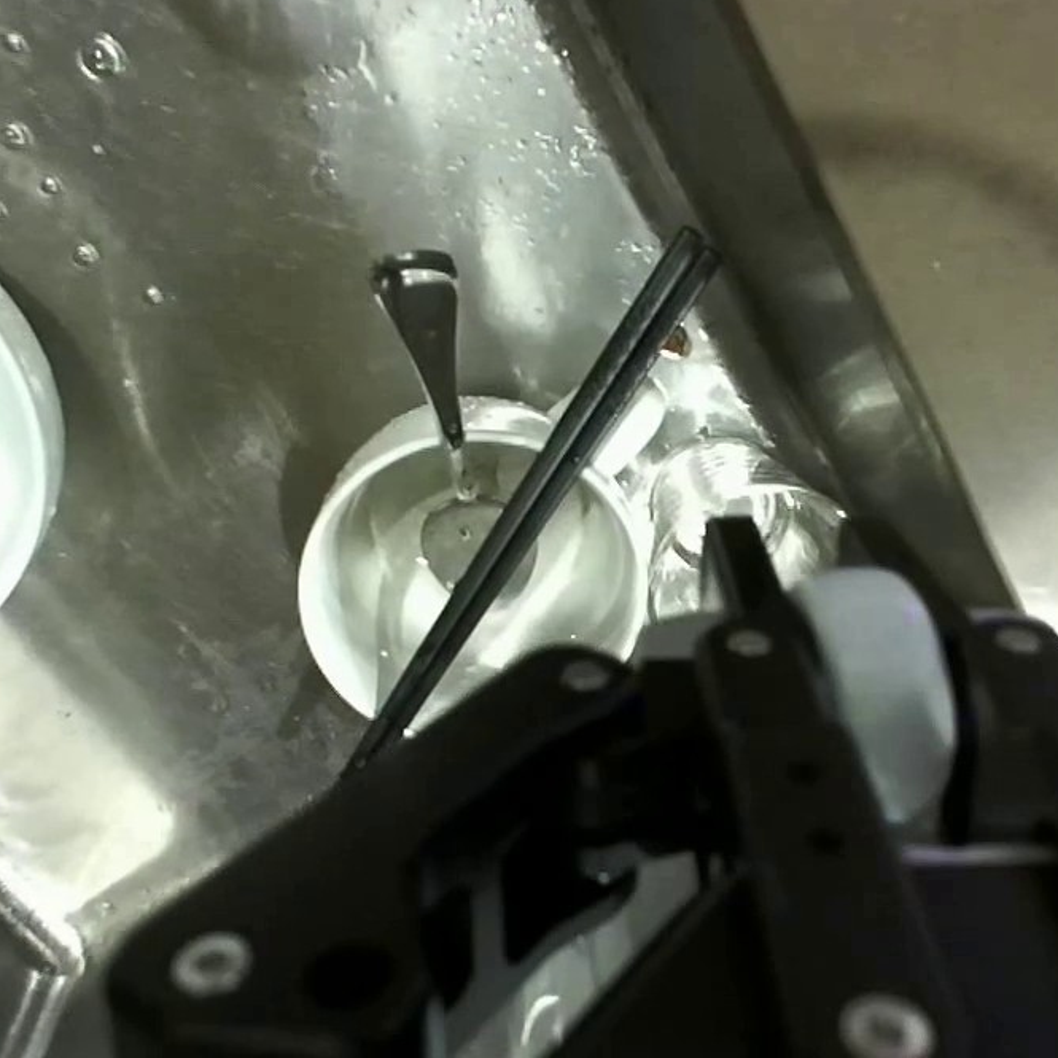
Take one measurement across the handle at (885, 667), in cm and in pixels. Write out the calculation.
Real size ≈ 3.1 cm
Opposite edges: (845, 566), (939, 803)
Apparent size = √((939 − 845)² + (803 − 566)²) = 255 px
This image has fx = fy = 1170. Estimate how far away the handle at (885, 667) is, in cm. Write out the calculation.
Distance = focal length × real size / apparent size = 1170 × 3.1 / 255 = 14.2 cm
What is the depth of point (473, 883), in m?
0.10
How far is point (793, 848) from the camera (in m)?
0.09
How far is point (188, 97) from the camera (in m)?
0.38
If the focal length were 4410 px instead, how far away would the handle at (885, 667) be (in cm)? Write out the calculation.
Distance = focal length × real size / apparent size = 4410 × 3.1 / 255 = 53.6 cm
